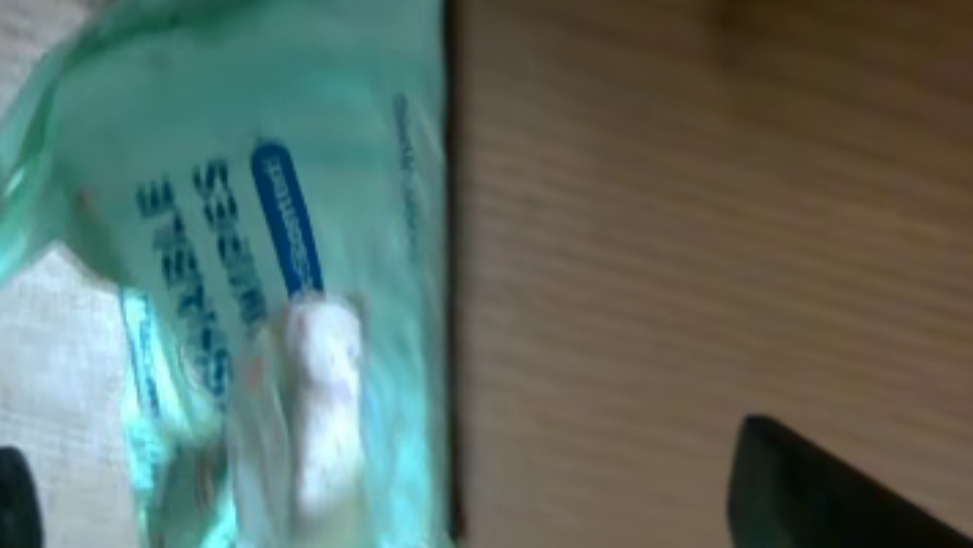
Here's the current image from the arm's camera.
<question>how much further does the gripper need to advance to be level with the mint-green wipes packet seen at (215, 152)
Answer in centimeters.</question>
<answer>1.3 centimeters</answer>
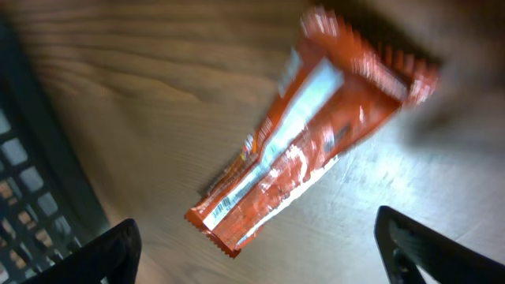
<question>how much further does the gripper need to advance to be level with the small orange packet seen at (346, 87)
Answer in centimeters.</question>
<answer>2.2 centimeters</answer>
